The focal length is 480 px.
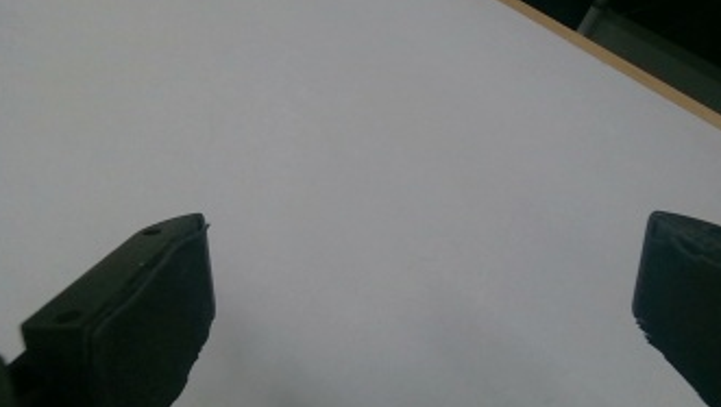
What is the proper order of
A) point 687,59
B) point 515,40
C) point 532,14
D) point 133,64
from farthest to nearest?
1. point 687,59
2. point 532,14
3. point 515,40
4. point 133,64

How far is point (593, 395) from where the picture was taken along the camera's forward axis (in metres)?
0.159

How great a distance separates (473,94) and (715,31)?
5.093 ft

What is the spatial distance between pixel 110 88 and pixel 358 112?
109 mm

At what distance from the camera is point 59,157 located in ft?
0.552

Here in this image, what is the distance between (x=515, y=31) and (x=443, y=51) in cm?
9.7

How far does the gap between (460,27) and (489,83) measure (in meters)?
0.073

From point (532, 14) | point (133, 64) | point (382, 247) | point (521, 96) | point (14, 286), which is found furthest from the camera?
point (532, 14)

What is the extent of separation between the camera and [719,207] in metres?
0.268

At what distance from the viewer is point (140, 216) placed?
0.528ft

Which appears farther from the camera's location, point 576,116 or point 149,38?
point 576,116

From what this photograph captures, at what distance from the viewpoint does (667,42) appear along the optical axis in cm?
144.6

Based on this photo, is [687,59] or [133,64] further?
[687,59]

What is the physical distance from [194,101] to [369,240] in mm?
100

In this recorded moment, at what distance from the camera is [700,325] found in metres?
0.074

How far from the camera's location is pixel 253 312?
5.82 inches

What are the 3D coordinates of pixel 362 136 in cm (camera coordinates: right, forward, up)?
(0.1, 22.3, 3.2)

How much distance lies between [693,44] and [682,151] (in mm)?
1459

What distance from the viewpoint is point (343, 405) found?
0.135 m

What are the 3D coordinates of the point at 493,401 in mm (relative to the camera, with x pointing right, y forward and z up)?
(42, 148, -63)

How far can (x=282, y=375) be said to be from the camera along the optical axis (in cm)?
13.7

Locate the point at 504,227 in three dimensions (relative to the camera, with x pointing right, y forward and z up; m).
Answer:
(0.063, 0.206, -0.011)

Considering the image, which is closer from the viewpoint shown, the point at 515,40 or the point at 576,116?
the point at 576,116
